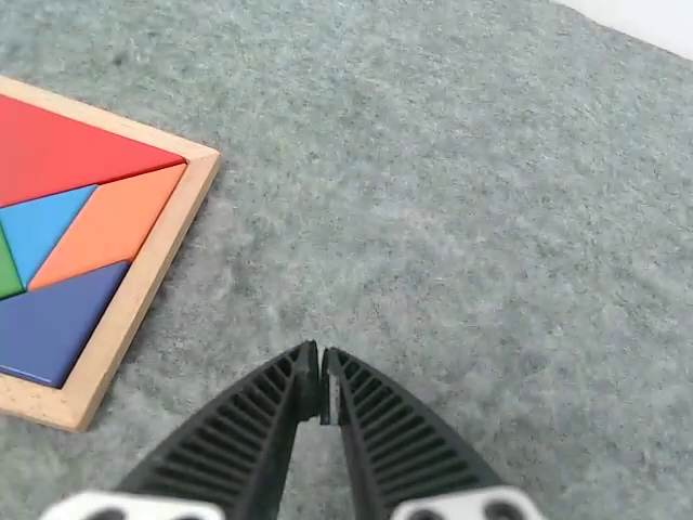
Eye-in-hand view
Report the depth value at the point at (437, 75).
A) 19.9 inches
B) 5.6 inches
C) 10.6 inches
C
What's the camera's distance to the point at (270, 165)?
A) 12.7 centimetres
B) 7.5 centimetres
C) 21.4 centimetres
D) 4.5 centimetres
C
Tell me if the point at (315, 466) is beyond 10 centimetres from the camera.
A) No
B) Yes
B
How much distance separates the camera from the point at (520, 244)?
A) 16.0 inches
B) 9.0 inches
B
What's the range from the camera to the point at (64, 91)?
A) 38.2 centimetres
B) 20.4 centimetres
B
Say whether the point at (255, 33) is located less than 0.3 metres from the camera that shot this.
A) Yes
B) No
A
